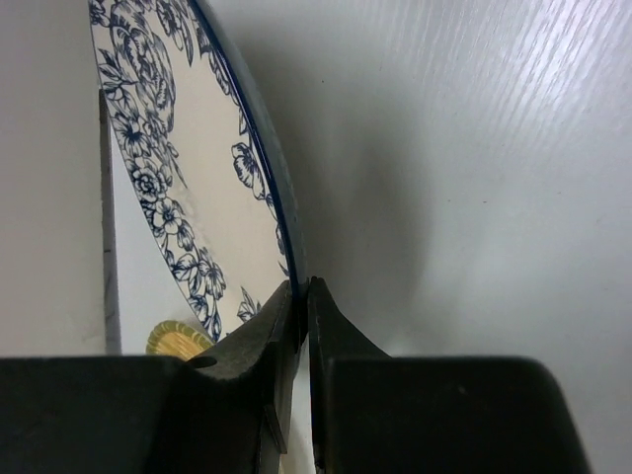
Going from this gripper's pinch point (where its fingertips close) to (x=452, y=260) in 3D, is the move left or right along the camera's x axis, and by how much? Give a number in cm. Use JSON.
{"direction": "right", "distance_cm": 5.7}

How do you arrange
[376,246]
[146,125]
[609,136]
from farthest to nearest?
1. [146,125]
2. [376,246]
3. [609,136]

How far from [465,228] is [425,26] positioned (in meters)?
0.074

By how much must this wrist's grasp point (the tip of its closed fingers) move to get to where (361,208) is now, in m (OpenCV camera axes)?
(0.025, -0.033, 0.023)

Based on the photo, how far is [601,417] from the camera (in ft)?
0.412

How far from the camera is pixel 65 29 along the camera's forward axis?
0.322m

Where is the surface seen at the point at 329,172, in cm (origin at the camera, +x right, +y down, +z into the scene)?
(0.5, -3.1, 18.0)

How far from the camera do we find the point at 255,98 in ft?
0.398

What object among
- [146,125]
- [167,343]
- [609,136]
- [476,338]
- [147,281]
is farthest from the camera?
[147,281]

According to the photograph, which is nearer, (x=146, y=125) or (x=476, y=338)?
(x=476, y=338)

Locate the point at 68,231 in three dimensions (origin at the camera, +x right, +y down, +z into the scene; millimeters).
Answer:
(-259, -9, 402)

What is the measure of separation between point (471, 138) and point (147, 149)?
17.7 centimetres

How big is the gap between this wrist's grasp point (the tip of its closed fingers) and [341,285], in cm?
4.4

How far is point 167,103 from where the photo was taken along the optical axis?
19.2 cm

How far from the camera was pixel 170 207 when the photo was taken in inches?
9.19

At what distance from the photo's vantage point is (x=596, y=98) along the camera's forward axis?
110 millimetres

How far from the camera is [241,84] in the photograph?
11.8cm

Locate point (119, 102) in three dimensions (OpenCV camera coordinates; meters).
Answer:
(-0.112, -0.078, 0.219)

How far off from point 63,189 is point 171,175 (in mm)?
231

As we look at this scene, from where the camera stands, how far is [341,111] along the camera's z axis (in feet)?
0.551

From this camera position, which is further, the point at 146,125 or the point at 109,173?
the point at 109,173

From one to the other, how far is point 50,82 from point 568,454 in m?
0.421

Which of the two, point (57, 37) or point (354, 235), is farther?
point (57, 37)

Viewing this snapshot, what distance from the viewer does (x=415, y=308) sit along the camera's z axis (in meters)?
0.165

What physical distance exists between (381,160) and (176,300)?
0.225m

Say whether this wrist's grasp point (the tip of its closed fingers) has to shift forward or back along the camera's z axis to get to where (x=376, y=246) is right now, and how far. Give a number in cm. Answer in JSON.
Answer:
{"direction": "forward", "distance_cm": 2.2}

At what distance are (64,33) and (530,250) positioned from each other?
0.386 meters
